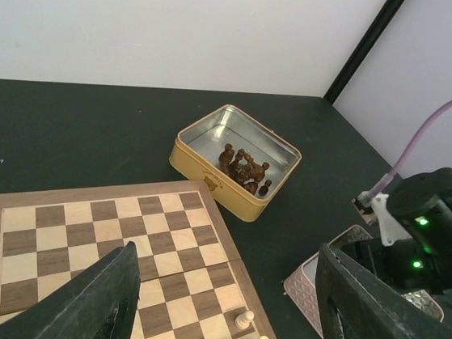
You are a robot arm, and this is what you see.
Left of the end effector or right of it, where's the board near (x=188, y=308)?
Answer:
Left, judging by the image.
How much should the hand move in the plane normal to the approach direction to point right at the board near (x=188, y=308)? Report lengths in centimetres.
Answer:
The gripper should go 4.6 cm left and 23.8 cm down.
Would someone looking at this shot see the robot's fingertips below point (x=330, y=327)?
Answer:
No.
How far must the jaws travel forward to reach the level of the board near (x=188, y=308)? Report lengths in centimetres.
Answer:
About 17.4 cm along the axis.
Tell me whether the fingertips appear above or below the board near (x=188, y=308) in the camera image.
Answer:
In the camera image, the fingertips are above the board near (x=188, y=308).
